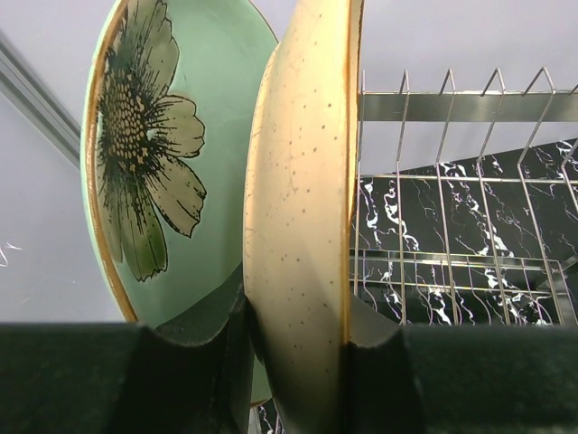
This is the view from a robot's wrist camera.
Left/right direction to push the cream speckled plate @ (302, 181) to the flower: left.
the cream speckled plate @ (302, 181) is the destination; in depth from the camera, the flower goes closer
